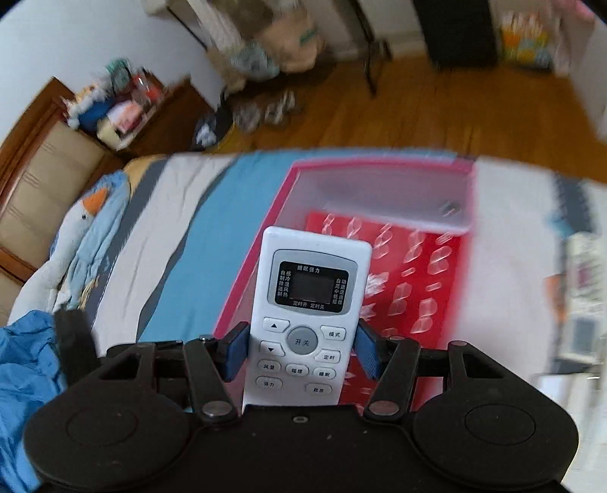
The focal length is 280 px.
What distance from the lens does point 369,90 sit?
1.14m

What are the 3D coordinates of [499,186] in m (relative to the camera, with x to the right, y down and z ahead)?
(0.252, -0.101, 0.283)

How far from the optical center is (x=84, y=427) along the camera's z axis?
40 millimetres

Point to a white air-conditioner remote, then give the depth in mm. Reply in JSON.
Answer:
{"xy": [309, 303], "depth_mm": 122}

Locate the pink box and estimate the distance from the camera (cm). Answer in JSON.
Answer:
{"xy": [268, 218], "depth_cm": 30.2}

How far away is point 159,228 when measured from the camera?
62.0 centimetres

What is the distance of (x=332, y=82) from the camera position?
4.231 ft

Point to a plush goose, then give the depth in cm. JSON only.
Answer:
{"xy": [69, 234], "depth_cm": 72.6}

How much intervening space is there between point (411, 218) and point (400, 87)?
1.13m

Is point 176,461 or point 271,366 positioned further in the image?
point 271,366

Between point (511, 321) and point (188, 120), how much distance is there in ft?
4.29

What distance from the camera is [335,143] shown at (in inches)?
42.51

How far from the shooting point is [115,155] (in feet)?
3.29

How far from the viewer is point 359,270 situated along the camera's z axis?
11.9 centimetres

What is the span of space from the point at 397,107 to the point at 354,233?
3.285 ft

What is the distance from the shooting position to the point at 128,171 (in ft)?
3.06

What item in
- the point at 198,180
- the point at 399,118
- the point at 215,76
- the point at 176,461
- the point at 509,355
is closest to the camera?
the point at 176,461

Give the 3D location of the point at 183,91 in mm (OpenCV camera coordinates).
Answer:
(-513, -772, 1001)

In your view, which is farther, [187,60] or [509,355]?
[187,60]

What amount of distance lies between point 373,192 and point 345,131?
36.86 inches
